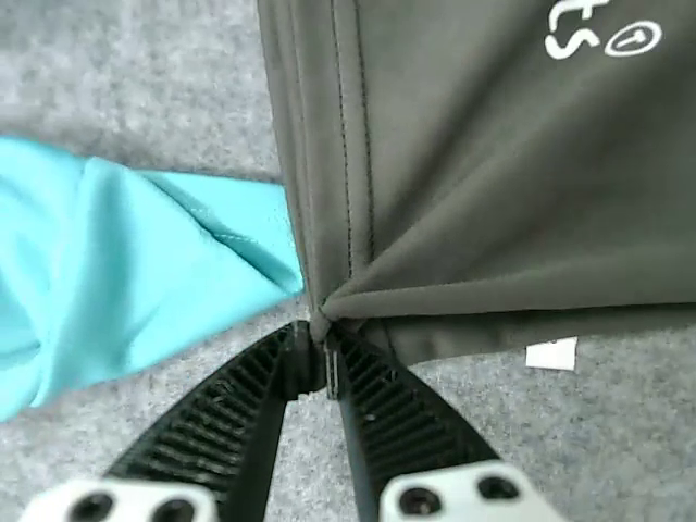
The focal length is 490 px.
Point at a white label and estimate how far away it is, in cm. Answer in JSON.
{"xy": [551, 355], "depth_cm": 14.5}
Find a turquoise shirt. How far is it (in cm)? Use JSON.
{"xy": [120, 251], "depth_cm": 13.5}
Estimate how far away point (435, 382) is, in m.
0.148
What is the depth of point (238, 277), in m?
0.133
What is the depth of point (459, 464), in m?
0.080
